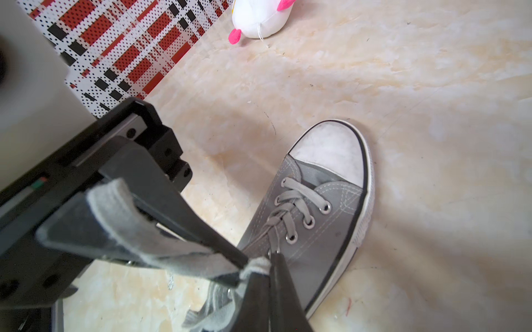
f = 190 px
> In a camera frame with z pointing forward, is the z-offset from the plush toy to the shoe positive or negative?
negative
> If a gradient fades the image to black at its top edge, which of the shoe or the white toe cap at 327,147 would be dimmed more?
the white toe cap
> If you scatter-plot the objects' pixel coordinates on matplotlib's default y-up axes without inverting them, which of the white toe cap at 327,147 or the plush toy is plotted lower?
the plush toy
